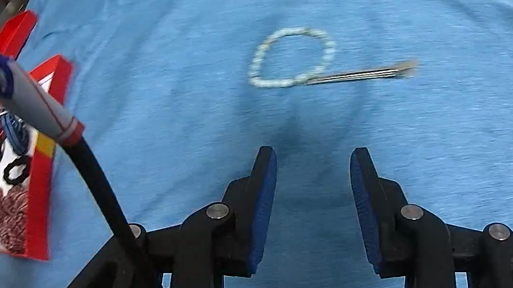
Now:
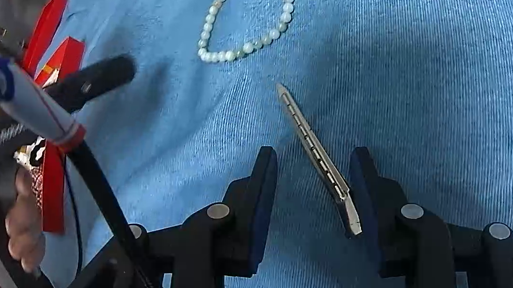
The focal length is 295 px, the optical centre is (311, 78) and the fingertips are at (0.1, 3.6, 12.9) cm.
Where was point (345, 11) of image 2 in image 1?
[372, 57]
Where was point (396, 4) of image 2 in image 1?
[407, 53]
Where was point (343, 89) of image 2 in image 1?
[378, 108]
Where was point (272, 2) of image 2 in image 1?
[316, 46]
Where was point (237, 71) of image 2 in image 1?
[290, 96]
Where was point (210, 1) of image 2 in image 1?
[256, 40]
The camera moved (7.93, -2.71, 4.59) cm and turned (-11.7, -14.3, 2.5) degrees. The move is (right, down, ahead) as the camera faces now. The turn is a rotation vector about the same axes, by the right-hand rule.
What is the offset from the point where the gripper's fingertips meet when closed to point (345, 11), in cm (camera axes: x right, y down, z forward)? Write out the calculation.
In image 1: (372, 57)
Lens distortion: small
Without the rotation = (372, 57) rotated by (11.7, 14.3, -2.5) degrees = (457, -15)
Parallax in x = 457 - 345 = 112 px
Pixels from centre = 457 - 311 = 146 px
Depth = (focal length · move right - pixels from centre · move ahead) / parallax = (295 · 7.93 - 146 · 4.59) / 112 = (2339.35 - 670.14) / 112 = 1669.21 / 112 = 14.9 cm
Right of the camera = (x - centre x) · depth / focal length = (345 - 311) · 14.9 / 295 = 1.7 cm
Down from the camera = (y - centre y) · depth / focal length = (11 - 78) · 14.9 / 295 = -3.4 cm
From the fingertips = (right, down, depth) - fingertips = (1.7, -3.4, 14.9) - (0.1, 3.6, 12.9) = (1.6, -7.0, 2.0) cm
Is that point where the fingertips would close? no
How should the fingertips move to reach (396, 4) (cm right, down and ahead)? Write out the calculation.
In image 1: (407, 53)
Lens distortion: small
Without the rotation = (407, 53) rotated by (11.7, 14.3, -2.5) degrees = (502, -24)
Parallax in x = 502 - 396 = 106 px
Pixels from centre = 502 - 311 = 191 px
Depth = (focal length · move right - pixels from centre · move ahead) / parallax = (295 · 7.93 - 191 · 4.59) / 106 = (2339.35 - 876.69) / 106 = 1462.66 / 106 = 13.8 cm
Right of the camera ≈ 4.2 cm
Down from the camera ≈ -3.7 cm
From the fingertips = (right, down, depth) - fingertips = (4.2, -3.7, 13.8) - (0.1, 3.6, 12.9) = (4.1, -7.3, 0.9) cm
Is that point where the fingertips would close? no
